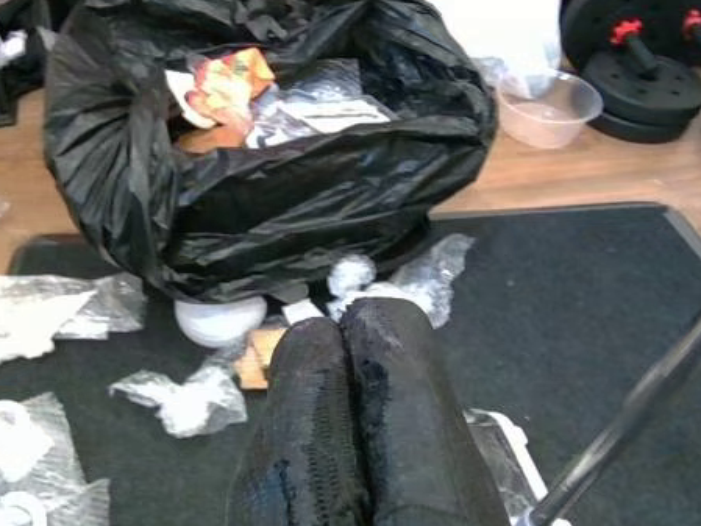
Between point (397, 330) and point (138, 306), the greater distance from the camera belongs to point (138, 306).
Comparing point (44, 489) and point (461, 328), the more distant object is point (461, 328).
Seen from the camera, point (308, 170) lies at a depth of 67.2 cm.
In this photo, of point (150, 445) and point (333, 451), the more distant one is point (150, 445).
